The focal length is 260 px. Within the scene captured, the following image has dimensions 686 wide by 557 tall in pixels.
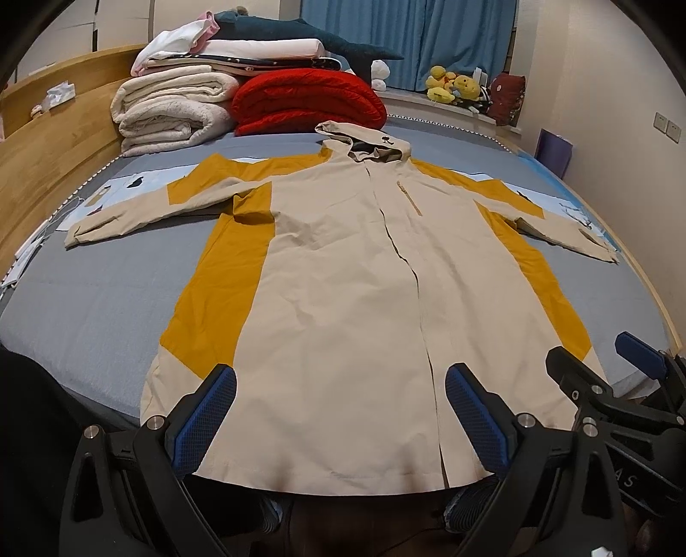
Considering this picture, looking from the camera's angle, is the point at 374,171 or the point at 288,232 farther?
the point at 374,171

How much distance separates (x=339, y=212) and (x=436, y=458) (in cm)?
39.0

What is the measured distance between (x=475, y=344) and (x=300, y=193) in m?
0.393

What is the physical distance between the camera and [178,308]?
0.881 ft

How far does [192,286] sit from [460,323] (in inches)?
13.33

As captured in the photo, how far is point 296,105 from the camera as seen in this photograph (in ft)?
2.458

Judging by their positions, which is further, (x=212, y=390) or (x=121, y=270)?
(x=121, y=270)

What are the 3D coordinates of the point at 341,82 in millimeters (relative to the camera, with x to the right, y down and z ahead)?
(2, -707, 685)

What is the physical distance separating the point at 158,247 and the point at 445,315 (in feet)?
1.541

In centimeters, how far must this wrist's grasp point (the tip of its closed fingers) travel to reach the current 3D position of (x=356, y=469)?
13.5

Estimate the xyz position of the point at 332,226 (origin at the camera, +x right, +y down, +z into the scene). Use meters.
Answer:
(-0.014, -0.099, 0.394)

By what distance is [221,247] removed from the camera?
370 mm

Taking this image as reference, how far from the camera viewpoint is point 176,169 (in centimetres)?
62.4

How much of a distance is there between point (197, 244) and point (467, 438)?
46.4cm

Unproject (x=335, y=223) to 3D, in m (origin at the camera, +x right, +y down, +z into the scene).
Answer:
(-0.008, -0.105, 0.399)

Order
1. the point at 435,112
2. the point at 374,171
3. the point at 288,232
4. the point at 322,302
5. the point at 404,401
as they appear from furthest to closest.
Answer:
the point at 435,112
the point at 374,171
the point at 288,232
the point at 322,302
the point at 404,401

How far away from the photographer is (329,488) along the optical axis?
0.593 feet

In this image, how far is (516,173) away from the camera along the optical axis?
0.814 meters

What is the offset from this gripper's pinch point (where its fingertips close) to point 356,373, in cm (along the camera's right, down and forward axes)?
(1.5, 4.5, 11.6)

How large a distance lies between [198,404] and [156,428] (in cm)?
2.0

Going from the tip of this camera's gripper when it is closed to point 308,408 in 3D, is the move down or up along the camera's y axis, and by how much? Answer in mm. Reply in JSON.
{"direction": "down", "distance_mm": 72}

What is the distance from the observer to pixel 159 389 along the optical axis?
0.677 ft

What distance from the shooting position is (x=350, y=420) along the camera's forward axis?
21.9cm

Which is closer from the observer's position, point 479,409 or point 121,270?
point 479,409

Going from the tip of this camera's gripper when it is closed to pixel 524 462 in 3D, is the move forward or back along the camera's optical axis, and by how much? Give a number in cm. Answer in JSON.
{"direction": "back", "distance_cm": 8.3}

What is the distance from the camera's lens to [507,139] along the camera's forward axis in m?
1.193

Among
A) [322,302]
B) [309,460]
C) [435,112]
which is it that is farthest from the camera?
[435,112]
